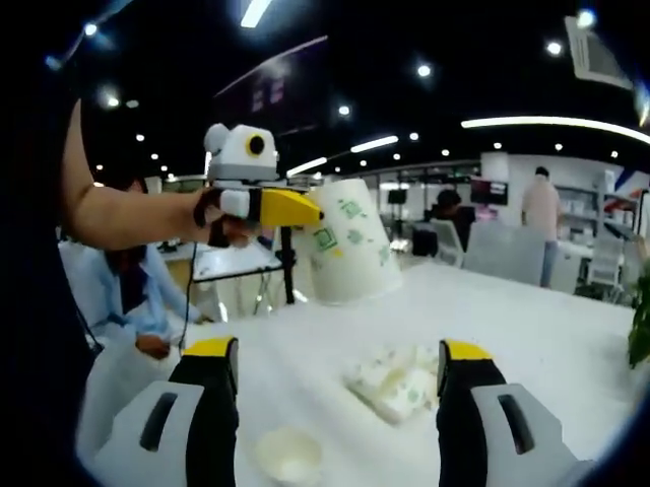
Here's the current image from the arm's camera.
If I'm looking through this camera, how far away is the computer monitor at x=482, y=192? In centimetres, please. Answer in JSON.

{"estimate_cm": 235.2}

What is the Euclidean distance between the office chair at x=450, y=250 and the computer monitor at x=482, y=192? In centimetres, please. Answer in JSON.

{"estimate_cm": 110.4}

